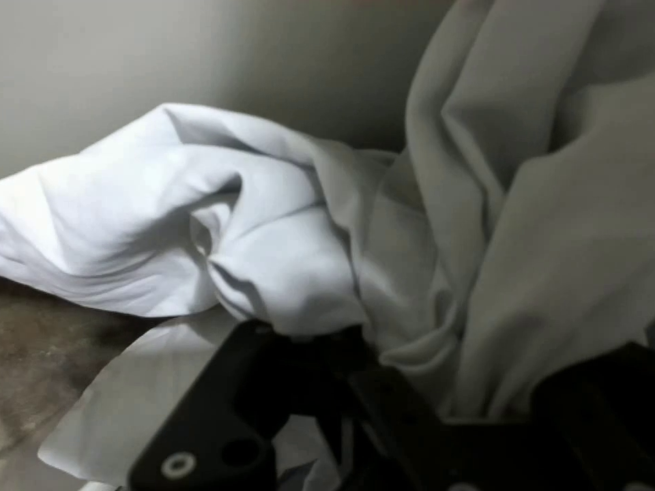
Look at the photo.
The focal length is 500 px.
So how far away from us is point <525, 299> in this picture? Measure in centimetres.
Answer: approximately 10.1 cm
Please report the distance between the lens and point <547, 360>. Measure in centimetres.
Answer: approximately 10.3 cm
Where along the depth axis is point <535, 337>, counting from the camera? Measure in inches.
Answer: approximately 4.0 in
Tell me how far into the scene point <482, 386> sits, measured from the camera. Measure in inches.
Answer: approximately 4.2 in
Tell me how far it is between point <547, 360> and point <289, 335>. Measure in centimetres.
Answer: approximately 5.9 cm
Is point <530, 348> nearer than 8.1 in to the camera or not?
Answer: yes
